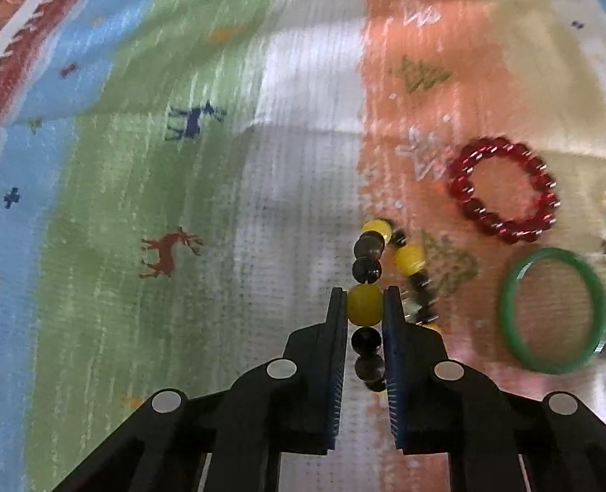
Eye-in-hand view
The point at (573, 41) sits 242 millimetres from the camera.
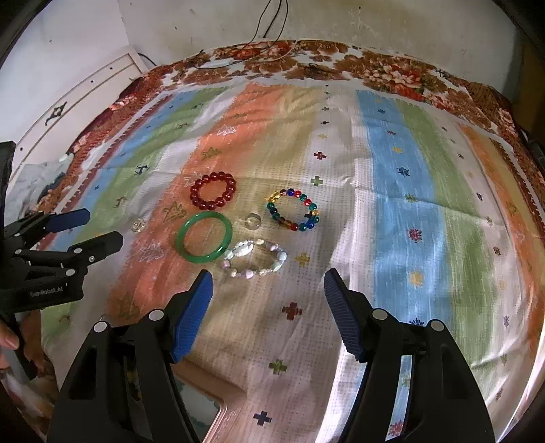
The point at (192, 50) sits 755 millimetres from the camera.
